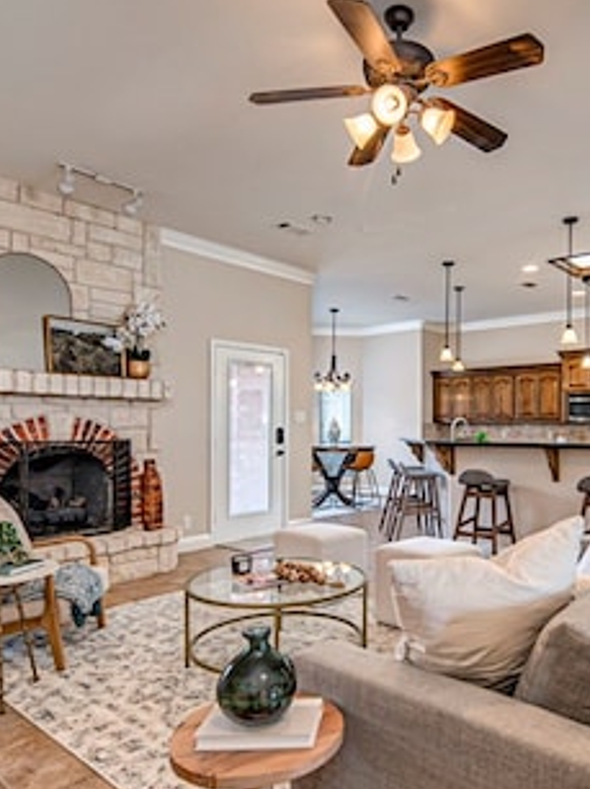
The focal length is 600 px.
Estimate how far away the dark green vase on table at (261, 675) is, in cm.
123.6
